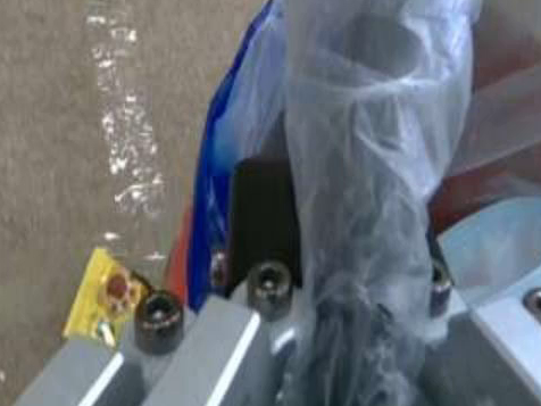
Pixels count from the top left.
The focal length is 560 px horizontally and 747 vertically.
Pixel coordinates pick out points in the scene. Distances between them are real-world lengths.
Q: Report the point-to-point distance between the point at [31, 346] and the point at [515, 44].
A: The segment joining the point at [31, 346] and the point at [515, 44] has a length of 35.3cm.
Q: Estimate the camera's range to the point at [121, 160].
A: In camera coordinates, the point at [121, 160] has a depth of 47.0cm.
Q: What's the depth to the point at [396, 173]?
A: Measured from the camera, the point at [396, 173] is 10.0cm away.
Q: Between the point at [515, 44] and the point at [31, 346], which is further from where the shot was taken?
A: Between the point at [515, 44] and the point at [31, 346], the one that lies farther from the camera is the point at [31, 346].
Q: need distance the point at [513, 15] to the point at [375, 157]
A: The Euclidean distance from the point at [513, 15] to the point at [375, 157] measures 13.0cm.
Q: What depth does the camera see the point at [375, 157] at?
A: The estimated depth of the point at [375, 157] from the camera is 9.9cm.
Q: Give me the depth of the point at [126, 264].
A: The distance from the camera to the point at [126, 264] is 44.6cm.
